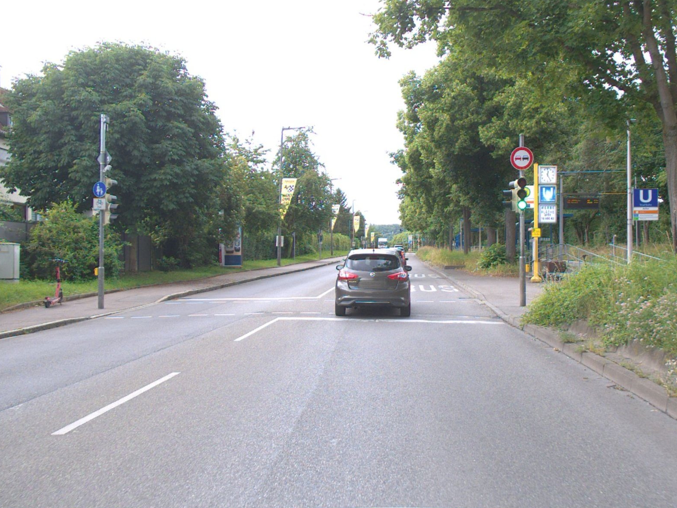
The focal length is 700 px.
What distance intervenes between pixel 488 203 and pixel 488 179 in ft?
6.52

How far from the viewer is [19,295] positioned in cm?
1981

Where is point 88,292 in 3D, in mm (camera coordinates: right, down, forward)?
(-8121, 1197, 23057)

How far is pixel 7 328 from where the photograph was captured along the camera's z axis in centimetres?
1489

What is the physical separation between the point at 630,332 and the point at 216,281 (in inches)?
1007

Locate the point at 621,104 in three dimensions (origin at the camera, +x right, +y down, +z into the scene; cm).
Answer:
(509, -256, 1232)

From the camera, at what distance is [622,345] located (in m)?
9.44

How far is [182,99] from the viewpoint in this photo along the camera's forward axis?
1195 inches

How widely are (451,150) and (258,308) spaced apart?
1680 centimetres

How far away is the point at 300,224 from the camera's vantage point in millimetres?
74219

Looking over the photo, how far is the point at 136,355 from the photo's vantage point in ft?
34.5

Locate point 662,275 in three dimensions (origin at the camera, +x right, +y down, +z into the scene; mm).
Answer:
(4618, 295, 9739)

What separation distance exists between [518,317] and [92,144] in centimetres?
2045

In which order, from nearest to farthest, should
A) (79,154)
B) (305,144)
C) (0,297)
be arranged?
1. (0,297)
2. (79,154)
3. (305,144)

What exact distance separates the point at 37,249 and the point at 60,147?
290 inches

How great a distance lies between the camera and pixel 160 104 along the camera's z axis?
3003cm

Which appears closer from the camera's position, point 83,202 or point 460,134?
point 83,202

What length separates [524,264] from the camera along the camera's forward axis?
34.8 m

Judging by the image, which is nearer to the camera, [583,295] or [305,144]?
[583,295]

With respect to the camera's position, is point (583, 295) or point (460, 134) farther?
point (460, 134)

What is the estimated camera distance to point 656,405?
686 centimetres

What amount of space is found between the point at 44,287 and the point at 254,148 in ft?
92.0

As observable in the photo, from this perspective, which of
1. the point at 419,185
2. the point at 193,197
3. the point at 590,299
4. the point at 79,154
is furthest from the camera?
the point at 419,185
